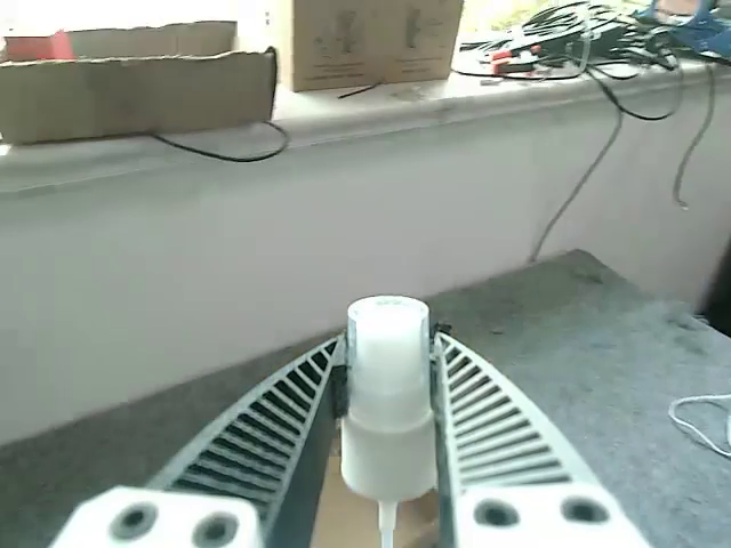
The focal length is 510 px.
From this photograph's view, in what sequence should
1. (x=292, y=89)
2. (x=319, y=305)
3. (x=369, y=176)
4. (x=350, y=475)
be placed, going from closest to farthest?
(x=350, y=475) < (x=292, y=89) < (x=369, y=176) < (x=319, y=305)

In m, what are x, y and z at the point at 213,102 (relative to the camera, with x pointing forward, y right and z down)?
(0.372, -0.109, -0.123)

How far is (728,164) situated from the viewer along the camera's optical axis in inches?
38.04

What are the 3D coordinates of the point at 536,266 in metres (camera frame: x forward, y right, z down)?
(0.787, 0.260, -0.010)

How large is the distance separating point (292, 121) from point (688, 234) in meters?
0.90

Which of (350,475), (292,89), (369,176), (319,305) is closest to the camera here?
(350,475)

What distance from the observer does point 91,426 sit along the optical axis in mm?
491

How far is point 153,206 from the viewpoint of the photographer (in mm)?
438

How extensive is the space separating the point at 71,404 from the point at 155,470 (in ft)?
0.35

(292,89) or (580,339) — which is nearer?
(292,89)

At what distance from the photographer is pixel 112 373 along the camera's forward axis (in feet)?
1.61

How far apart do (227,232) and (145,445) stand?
0.21 m

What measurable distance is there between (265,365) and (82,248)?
0.734ft

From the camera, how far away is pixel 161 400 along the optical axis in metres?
0.52

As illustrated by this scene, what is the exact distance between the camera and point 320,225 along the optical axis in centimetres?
53.9

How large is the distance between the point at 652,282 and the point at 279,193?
0.85 meters

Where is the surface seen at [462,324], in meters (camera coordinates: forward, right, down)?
(0.657, 0.123, 0.066)

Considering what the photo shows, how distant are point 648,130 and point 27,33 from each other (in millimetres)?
777

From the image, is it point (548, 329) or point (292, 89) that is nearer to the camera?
point (292, 89)

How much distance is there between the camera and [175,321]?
0.50 m

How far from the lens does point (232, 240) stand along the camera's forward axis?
1.615 feet

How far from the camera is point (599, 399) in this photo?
1.840 feet

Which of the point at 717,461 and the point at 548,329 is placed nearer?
the point at 717,461
